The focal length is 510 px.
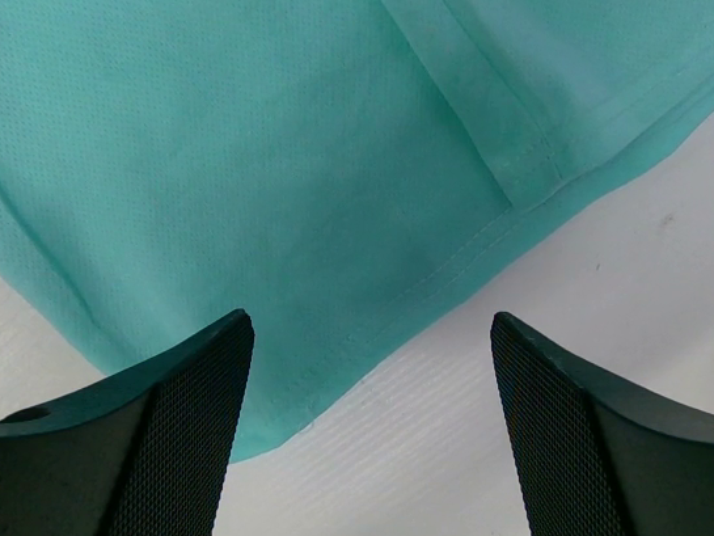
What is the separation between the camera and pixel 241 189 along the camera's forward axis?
6.34 inches

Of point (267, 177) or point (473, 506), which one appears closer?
point (267, 177)

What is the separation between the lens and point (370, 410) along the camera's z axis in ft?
0.62

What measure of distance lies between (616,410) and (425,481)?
14.1cm

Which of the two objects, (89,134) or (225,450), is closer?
(225,450)

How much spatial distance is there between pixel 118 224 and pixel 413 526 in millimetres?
161

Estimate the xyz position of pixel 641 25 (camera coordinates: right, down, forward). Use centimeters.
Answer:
(8.7, -7.4, 15.1)

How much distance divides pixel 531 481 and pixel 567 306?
0.09 meters

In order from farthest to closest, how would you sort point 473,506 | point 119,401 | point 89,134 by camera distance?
point 473,506, point 89,134, point 119,401

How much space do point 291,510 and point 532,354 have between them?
136mm

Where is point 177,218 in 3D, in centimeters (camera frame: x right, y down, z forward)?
(-5.6, -1.6, 16.3)

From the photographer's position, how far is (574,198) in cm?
16.6

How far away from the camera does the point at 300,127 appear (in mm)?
156

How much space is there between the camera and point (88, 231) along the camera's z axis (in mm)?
163

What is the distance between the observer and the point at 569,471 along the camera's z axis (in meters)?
0.09

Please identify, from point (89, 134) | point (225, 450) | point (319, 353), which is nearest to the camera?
point (225, 450)

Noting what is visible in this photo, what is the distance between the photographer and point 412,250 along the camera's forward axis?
170 millimetres

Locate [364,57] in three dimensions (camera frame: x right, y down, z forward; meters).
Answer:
(0.002, -0.063, 0.151)

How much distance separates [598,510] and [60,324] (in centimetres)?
16.0

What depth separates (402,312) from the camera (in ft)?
0.58

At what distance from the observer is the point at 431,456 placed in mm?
199

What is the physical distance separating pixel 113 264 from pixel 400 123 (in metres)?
0.10
